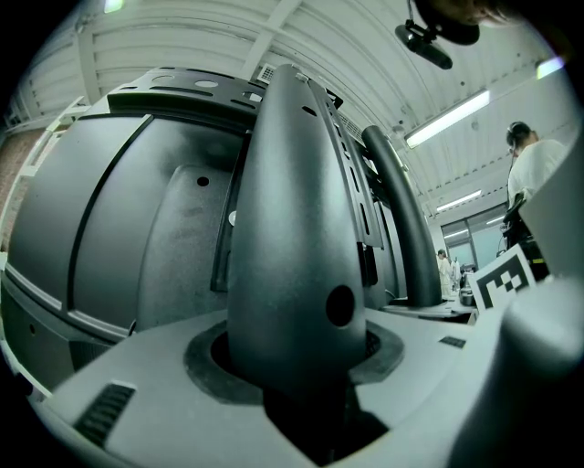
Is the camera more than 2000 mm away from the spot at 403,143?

Nope

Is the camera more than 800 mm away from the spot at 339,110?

Yep

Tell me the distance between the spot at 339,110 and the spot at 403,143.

826 mm

